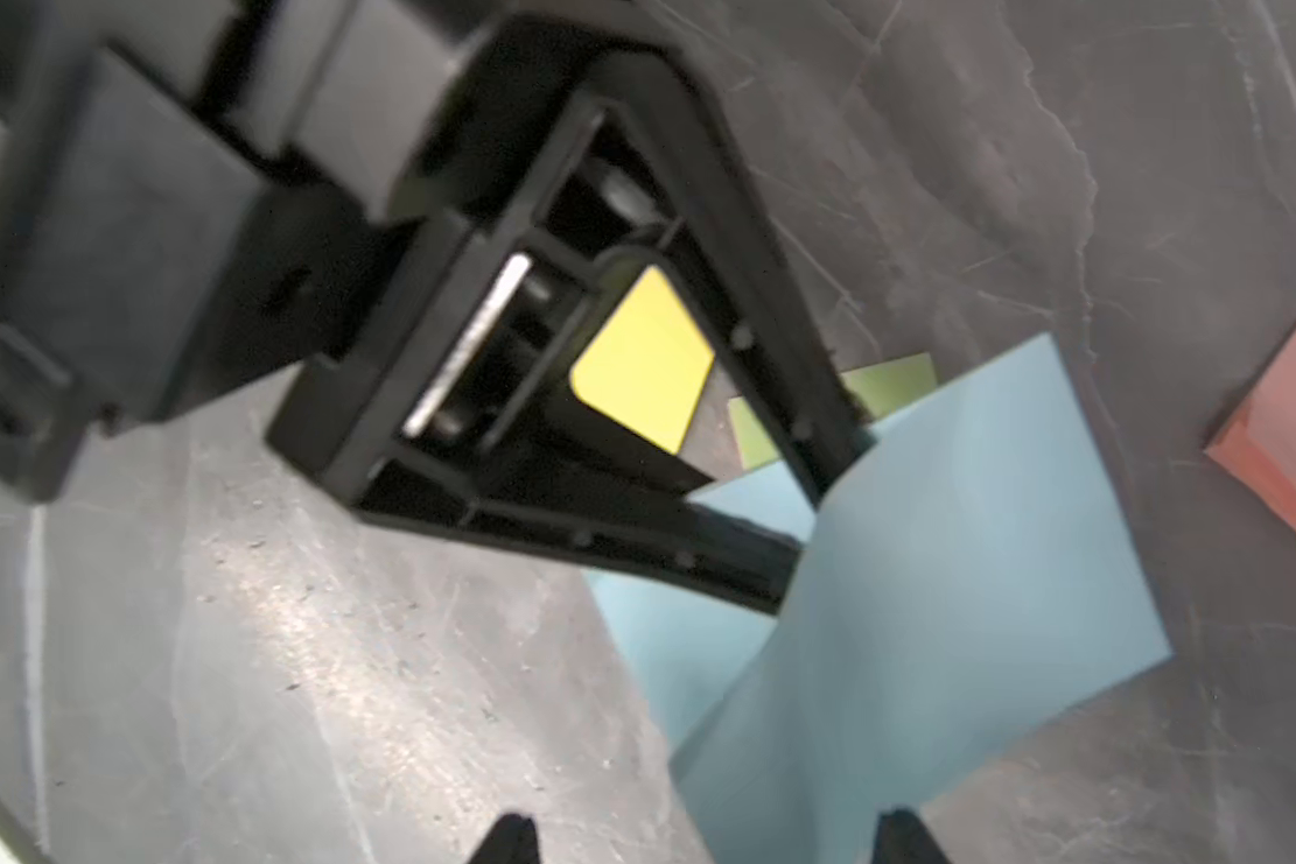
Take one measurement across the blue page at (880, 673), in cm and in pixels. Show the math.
True size ≈ 7.7 cm
Opposite edges: (671, 769), (1135, 557)
Apparent size = √((1135 − 671)² + (769 − 557)²) = 510 px
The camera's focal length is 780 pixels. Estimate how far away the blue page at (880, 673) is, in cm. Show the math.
Distance = focal length × true size / apparent size = 780 × 7.7 / 510 = 11.8 cm
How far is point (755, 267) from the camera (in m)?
0.099
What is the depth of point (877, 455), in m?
0.109
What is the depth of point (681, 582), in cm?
11.7
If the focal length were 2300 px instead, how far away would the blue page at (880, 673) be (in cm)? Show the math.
Distance = focal length × true size / apparent size = 2300 × 7.7 / 510 = 34.7 cm
